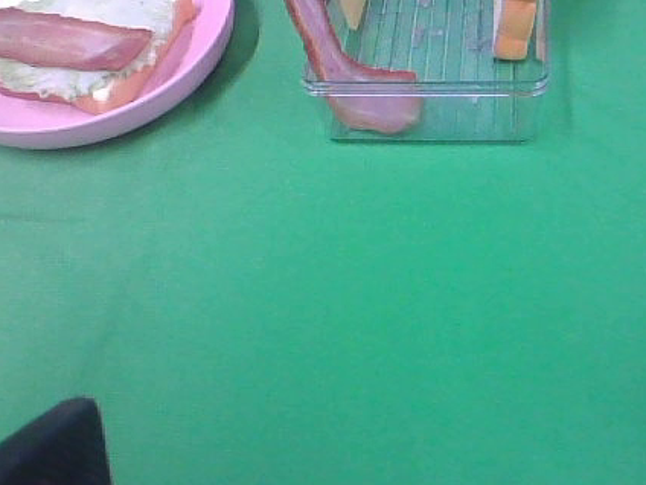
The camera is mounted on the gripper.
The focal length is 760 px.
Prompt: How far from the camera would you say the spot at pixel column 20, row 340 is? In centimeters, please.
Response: 40.3 cm or so.

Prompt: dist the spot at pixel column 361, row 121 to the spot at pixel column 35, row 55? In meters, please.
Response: Just about 0.210 m.

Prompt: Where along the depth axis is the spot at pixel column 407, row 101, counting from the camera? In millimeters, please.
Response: That's 406 mm.

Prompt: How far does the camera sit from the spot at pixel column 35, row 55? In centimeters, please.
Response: Approximately 48.8 cm.

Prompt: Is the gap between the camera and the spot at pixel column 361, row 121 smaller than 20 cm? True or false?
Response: False.

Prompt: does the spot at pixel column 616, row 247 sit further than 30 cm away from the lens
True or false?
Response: True.

